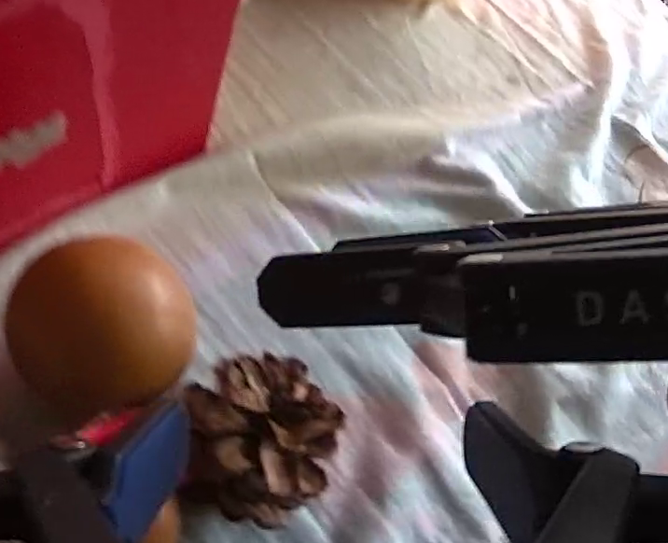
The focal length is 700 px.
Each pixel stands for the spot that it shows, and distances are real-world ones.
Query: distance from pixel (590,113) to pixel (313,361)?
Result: About 0.228 meters.
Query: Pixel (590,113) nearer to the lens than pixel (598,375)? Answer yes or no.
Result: No.
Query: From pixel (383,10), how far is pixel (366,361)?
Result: About 0.207 meters.
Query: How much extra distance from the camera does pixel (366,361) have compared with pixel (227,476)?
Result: About 0.053 meters.
